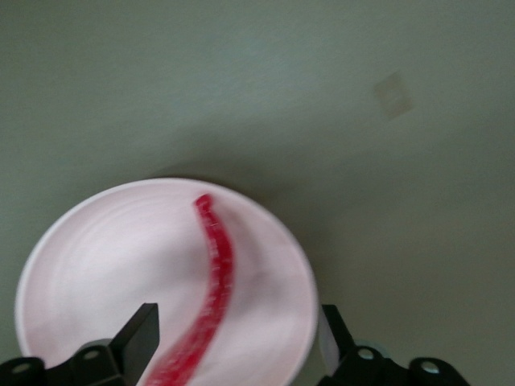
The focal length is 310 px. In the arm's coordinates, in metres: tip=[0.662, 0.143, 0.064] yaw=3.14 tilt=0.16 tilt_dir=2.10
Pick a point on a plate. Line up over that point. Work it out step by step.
Plate: at (96, 256)
Going straight down, the gripper lands at: (238, 261)
Gap right in the picture: about -0.100 m
Gap up in the picture: about 0.009 m
Picture right, in the arm's axes = (cos(yaw), sin(yaw)) = (cos(3.14), sin(3.14)) = (-1.000, 0.002)
Picture up, in the arm's axes = (-sin(yaw), cos(yaw)) = (-0.002, -1.000)
Move = gap right * picture right + gap up * picture up = -0.100 * (-1.000, 0.002) + 0.009 * (-0.002, -1.000) = (0.100, -0.009) m
New position = tip + move = (0.662, 0.143) + (0.100, -0.009) = (0.762, 0.134) m
Length of the move = sqrt(0.100^2 + (-0.009)^2) = 0.100 m
Already lined up (within 0.02 m)? 0.100 >= 0.02, so no
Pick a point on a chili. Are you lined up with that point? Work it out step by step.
Chili: at (216, 273)
Going straight down, the gripper lands at: (238, 261)
Gap right in the picture: about -0.017 m
Gap up in the picture: about -0.009 m
Picture right, in the arm's axes = (cos(yaw), sin(yaw)) = (cos(3.14), sin(3.14)) = (-1.000, 0.002)
Picture up, in the arm's axes = (-sin(yaw), cos(yaw)) = (-0.002, -1.000)
Move = gap right * picture right + gap up * picture up = -0.017 * (-1.000, 0.002) + (-0.009) * (-0.002, -1.000) = (0.017, 0.009) m
New position = tip + move = (0.662, 0.143) + (0.017, 0.009) = (0.679, 0.152) m
Length of the move = sqrt(0.017^2 + 0.009^2) = 0.019 m
Lined up (within 0.02 m)? 0.019 < 0.02, so yes
